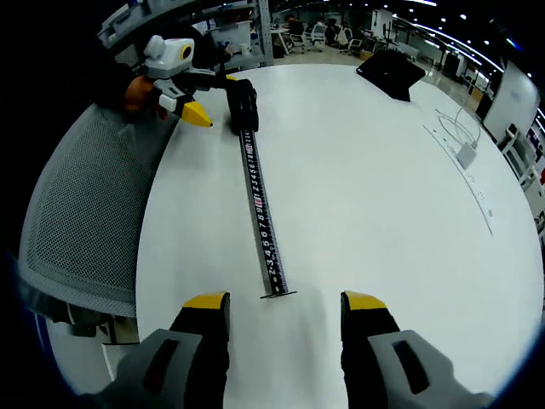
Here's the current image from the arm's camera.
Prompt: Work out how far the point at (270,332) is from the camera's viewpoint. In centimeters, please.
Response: 14.1 cm, roughly.

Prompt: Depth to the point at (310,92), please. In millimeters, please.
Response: The point at (310,92) sits about 359 mm away.

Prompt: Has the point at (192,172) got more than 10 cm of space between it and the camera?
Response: Yes.

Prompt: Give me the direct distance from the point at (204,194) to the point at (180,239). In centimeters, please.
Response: I'd say 6.7 cm.

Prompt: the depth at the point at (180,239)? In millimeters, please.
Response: Its depth is about 195 mm.

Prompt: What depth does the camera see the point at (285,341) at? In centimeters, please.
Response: It's roughly 13.6 cm from the lens.

